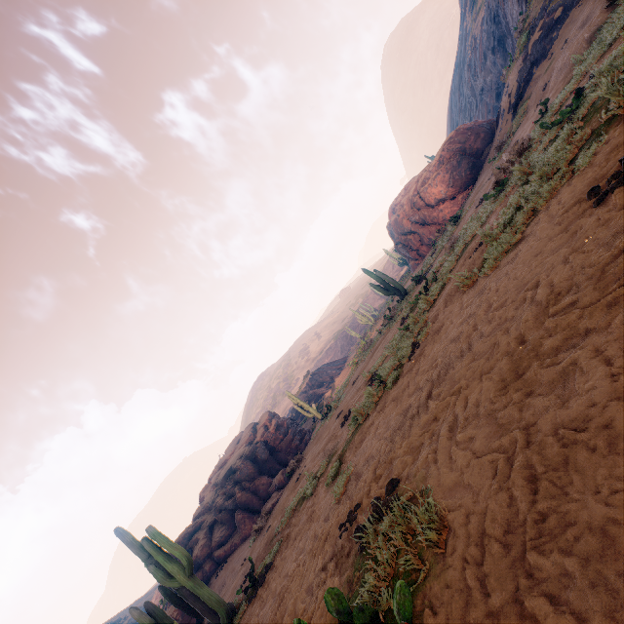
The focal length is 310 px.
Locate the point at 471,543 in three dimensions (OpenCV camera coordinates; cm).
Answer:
(100, 146, 196)

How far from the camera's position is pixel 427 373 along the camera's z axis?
502 cm

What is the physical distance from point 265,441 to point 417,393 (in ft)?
61.2

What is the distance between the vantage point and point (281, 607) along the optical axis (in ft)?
15.9

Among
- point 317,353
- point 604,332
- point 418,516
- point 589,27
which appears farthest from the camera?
point 317,353

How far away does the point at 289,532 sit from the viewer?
812 centimetres

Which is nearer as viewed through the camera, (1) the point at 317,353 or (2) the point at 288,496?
(2) the point at 288,496

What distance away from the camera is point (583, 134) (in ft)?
15.9

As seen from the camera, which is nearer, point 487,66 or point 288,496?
point 288,496

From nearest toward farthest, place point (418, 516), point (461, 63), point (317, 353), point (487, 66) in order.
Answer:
point (418, 516)
point (487, 66)
point (461, 63)
point (317, 353)

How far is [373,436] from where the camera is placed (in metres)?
5.96

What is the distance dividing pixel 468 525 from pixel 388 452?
8.21 ft

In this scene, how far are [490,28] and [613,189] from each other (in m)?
42.3

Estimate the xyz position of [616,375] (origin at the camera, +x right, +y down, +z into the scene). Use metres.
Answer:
(1.69, 0.35, 1.73)

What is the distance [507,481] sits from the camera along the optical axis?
2.01 m

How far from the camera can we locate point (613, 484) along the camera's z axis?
138 cm

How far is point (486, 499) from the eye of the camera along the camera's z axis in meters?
2.08

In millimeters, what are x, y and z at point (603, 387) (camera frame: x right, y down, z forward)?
(1627, 422, 1744)

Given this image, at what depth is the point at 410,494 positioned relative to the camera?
10.1 feet

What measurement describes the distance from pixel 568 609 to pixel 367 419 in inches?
253

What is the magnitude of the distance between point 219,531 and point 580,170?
22.5 m

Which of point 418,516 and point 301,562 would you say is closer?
point 418,516

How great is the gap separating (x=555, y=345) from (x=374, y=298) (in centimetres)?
6655
